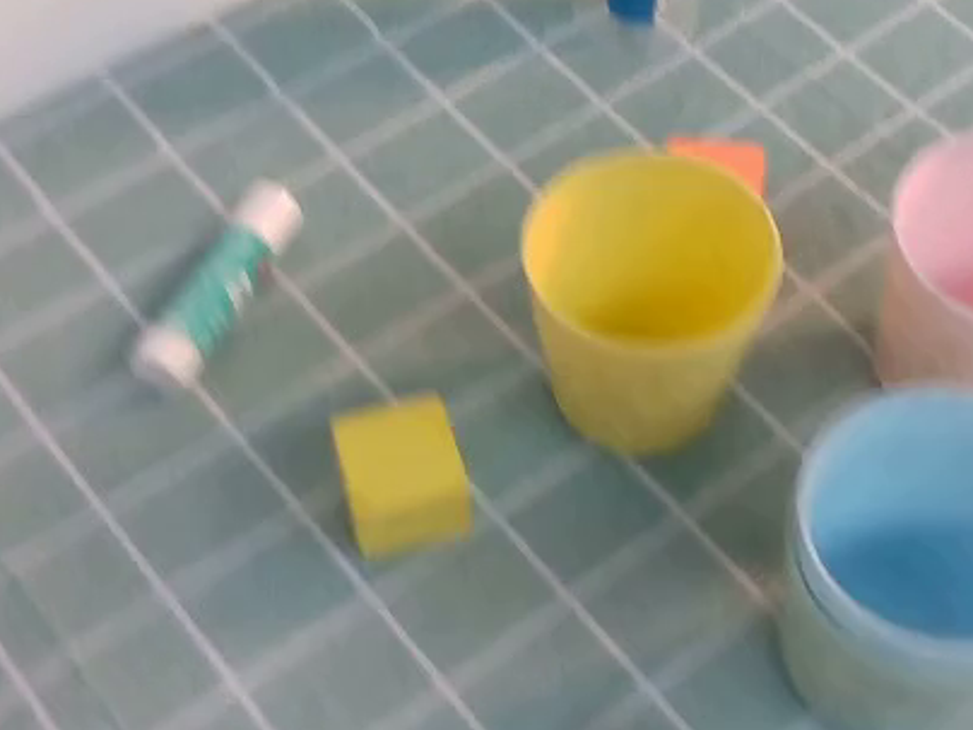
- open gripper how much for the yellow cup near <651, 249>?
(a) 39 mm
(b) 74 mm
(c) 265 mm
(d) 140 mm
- b
